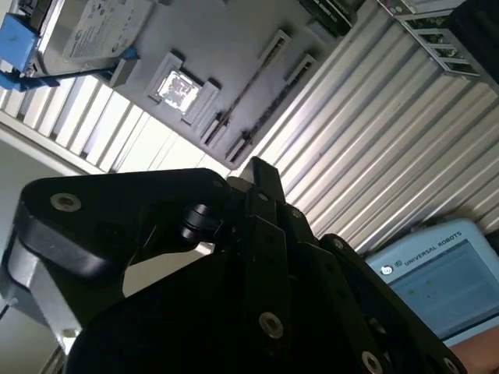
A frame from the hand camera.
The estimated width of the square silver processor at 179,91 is 36 mm.
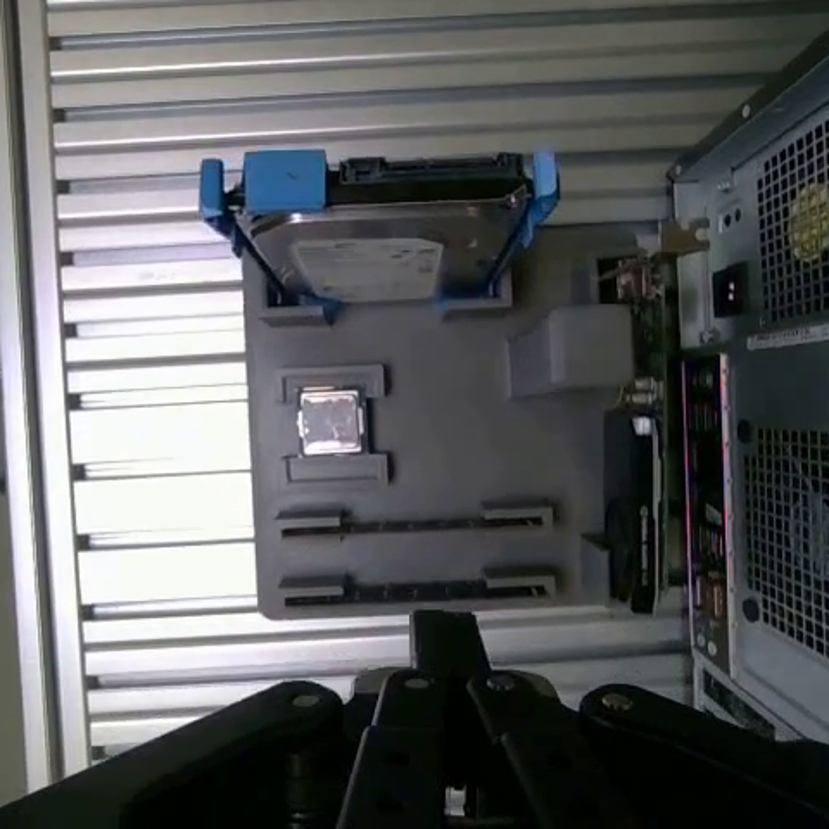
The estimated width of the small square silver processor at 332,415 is 34 mm.
